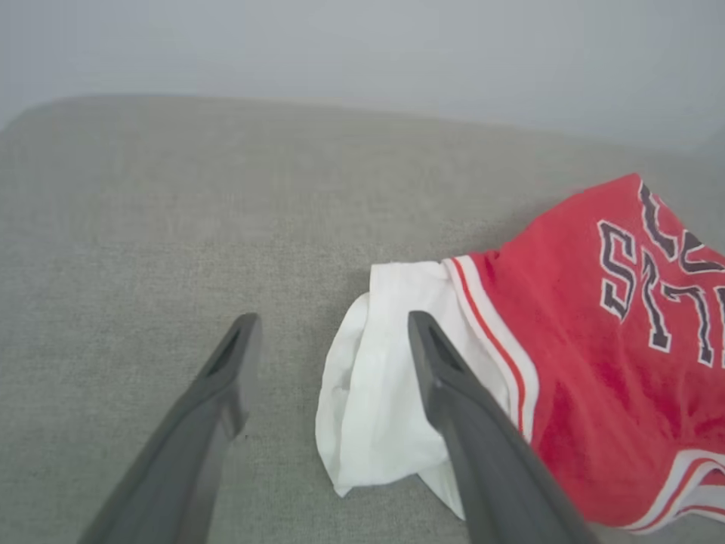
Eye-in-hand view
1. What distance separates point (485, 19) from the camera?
approximately 43.5 centimeters
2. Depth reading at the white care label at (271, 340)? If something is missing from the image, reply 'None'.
None
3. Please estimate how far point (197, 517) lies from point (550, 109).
approximately 65.2 centimeters
